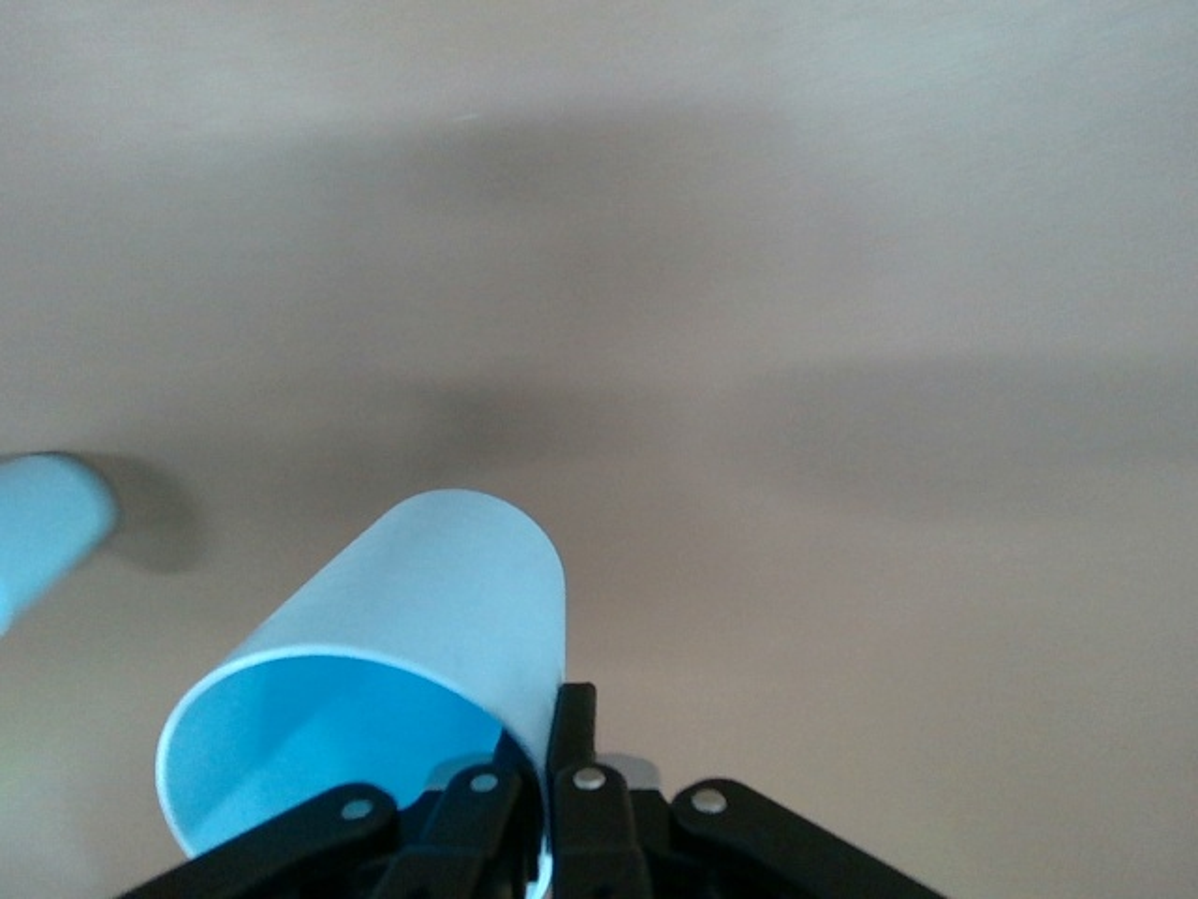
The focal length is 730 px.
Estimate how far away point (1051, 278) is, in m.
0.277
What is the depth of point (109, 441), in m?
0.383
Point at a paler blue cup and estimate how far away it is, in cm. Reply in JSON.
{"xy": [367, 692], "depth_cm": 19.0}
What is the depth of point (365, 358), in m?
0.337
